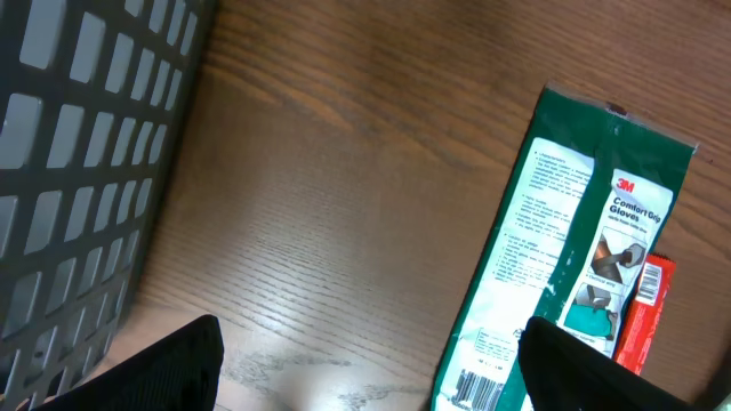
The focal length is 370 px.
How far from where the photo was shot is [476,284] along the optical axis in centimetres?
30.1

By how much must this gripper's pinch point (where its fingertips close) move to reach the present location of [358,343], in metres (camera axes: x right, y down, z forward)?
(-0.008, 0.080, 0.213)

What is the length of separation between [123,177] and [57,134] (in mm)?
64

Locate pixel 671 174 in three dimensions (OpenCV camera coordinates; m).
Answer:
(0.248, -0.026, 0.301)

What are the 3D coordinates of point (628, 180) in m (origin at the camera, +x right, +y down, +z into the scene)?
(0.208, -0.020, 0.294)

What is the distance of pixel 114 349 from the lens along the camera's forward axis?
300 mm

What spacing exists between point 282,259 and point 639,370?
12.30 inches

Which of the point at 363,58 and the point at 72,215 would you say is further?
the point at 363,58

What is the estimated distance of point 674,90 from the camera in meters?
0.299

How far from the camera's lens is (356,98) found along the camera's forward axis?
28.9cm

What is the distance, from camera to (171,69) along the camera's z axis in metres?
0.222

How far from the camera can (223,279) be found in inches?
11.76

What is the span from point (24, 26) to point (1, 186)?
53 mm

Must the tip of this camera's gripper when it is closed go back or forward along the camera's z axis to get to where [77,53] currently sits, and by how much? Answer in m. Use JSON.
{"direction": "forward", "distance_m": 0.044}

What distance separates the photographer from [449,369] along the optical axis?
0.303 meters

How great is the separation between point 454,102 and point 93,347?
305 millimetres

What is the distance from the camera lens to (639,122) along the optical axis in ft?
0.976

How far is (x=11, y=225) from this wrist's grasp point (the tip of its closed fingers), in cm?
13.8

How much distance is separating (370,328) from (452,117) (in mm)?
184

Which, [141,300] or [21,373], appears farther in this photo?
[141,300]

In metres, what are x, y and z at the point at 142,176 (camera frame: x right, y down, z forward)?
(-0.139, -0.018, 0.226)

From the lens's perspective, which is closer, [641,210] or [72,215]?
[72,215]

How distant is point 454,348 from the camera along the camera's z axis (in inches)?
11.93

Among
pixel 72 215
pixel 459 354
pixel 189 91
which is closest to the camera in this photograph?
pixel 72 215

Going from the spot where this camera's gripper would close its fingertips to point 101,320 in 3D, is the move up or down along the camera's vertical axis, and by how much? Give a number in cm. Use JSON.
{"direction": "down", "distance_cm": 3.9}

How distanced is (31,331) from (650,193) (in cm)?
40.8

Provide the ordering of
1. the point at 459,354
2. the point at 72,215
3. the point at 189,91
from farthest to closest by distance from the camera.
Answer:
the point at 459,354, the point at 189,91, the point at 72,215
